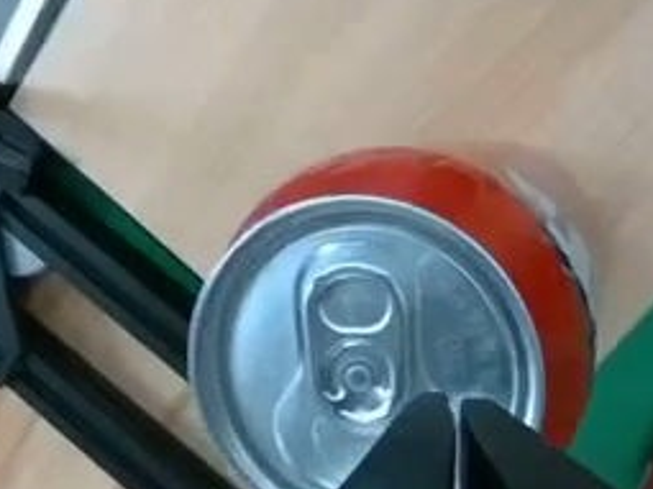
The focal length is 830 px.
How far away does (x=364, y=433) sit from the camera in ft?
0.421

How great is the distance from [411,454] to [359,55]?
16.9cm

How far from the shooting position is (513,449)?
0.279 ft

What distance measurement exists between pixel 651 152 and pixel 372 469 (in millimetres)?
163

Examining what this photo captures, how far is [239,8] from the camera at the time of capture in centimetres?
24.5

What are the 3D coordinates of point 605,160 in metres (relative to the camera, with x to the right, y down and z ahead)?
(0.074, -0.022, 0.217)

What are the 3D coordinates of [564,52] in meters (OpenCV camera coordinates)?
(0.063, -0.050, 0.217)

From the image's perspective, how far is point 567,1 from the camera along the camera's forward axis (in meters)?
0.215

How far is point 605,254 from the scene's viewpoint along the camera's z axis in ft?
0.724

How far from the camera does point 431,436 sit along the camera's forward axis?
0.292ft

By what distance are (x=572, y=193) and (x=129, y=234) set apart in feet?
0.556

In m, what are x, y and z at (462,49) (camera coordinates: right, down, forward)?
(0.037, -0.052, 0.225)

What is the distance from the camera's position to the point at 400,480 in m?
0.077

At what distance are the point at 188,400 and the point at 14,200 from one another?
9.9 cm

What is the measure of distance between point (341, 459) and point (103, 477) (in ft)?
0.792

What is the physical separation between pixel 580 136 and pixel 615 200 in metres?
0.020

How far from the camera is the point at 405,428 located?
92 mm

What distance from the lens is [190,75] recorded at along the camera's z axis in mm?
253
